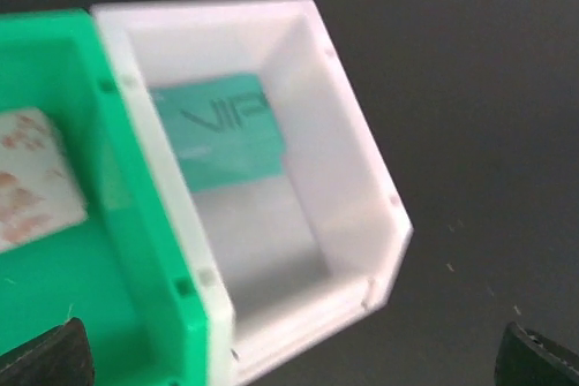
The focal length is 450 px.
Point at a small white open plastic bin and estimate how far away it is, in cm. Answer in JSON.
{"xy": [365, 173], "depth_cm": 24.8}
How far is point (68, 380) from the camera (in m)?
0.086
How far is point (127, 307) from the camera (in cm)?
23.5
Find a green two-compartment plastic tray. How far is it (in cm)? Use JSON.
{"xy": [95, 284], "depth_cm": 23.1}
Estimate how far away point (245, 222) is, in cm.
28.0
